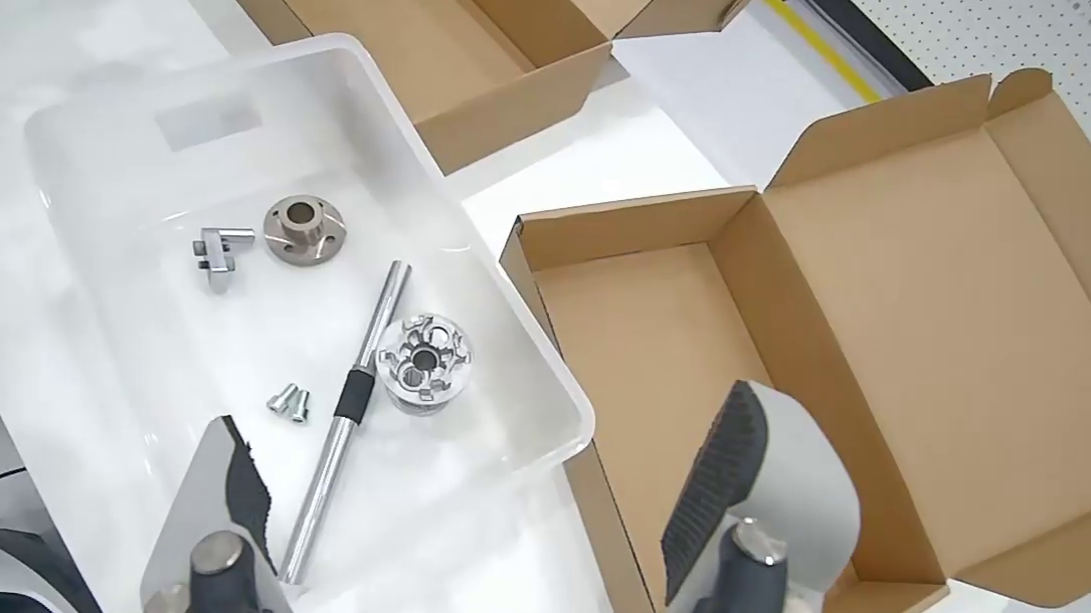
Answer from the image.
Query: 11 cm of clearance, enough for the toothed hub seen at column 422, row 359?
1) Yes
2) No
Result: 1
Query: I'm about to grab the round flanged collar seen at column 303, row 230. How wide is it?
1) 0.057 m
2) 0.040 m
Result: 1
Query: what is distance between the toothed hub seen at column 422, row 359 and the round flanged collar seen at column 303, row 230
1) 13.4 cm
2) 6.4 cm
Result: 1
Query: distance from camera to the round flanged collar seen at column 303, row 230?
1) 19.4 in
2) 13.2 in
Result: 2
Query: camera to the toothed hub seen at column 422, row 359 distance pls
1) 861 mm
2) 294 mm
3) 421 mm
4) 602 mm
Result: 2
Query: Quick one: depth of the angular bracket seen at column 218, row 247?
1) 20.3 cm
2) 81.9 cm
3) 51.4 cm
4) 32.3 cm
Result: 4
